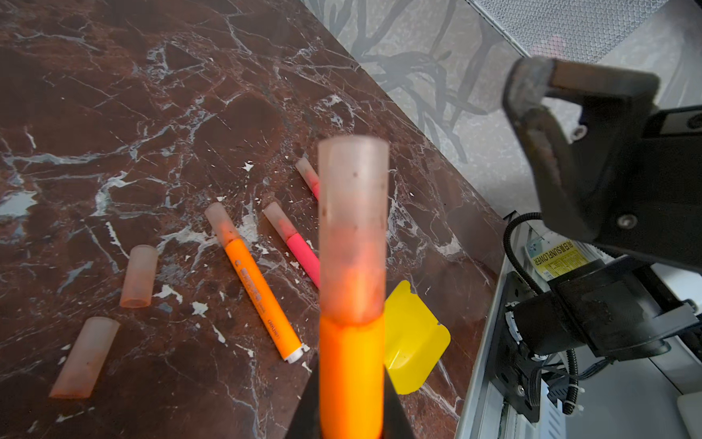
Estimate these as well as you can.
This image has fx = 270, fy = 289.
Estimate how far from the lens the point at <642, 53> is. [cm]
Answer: ~42.1 cm
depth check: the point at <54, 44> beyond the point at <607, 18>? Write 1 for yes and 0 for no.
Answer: 0
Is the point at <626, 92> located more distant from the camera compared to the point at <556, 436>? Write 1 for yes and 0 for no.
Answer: 0
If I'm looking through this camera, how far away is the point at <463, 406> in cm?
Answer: ~25.7 cm
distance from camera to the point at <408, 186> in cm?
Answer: ~42.4 cm
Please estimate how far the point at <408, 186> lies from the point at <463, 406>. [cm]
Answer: ~27.6 cm
